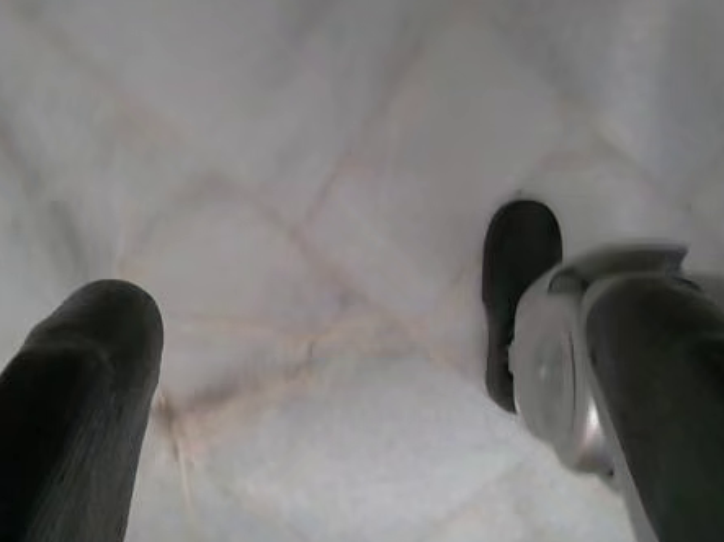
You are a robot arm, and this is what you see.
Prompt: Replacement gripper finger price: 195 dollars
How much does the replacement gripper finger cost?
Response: The replacement gripper finger costs 195 dollars.

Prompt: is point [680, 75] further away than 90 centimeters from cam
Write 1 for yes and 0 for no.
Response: 0

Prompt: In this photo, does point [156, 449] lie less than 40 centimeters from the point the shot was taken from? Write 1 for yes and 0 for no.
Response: 0

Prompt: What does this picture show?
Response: It shows dark gripper fingers over a pale, veined surface that looks like marble.

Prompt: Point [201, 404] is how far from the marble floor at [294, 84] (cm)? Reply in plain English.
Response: Roughly 30.3 centimeters in a straight line.

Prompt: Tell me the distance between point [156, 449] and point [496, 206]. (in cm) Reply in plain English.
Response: They're about 38.6 centimeters apart.

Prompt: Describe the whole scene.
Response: The view looks onto a pale, marble-like surface with brownish and grey veins. Dark gripper parts reach in from the lower left and the right, and the right side also has a grey, rounded mechanical part. Nothing is being held between them.

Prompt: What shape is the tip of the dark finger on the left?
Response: The tip is rounded.

